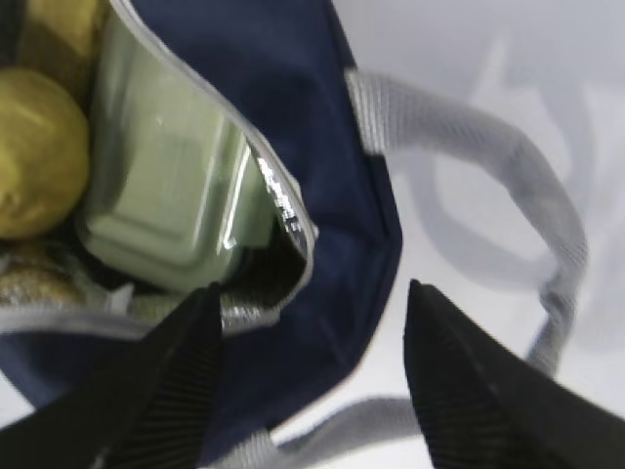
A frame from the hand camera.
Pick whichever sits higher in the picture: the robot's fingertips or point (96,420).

the robot's fingertips

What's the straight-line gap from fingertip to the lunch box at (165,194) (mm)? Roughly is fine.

119

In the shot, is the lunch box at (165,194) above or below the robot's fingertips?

above

